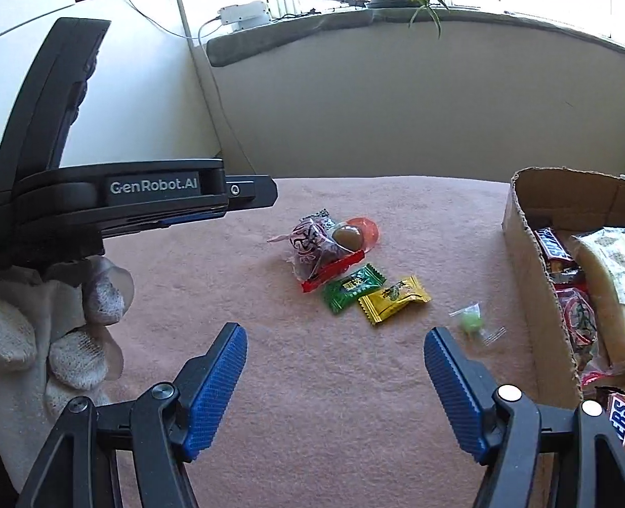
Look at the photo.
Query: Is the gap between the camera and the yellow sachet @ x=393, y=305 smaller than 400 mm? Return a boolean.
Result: True
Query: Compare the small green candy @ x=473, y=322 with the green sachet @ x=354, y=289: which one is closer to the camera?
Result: The small green candy.
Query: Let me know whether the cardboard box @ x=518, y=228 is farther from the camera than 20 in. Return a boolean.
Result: False
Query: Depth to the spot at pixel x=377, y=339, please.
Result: 20.0 cm.
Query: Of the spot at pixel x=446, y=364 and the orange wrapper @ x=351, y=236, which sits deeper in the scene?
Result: The orange wrapper @ x=351, y=236.
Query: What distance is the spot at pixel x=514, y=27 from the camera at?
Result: 40.8 cm.
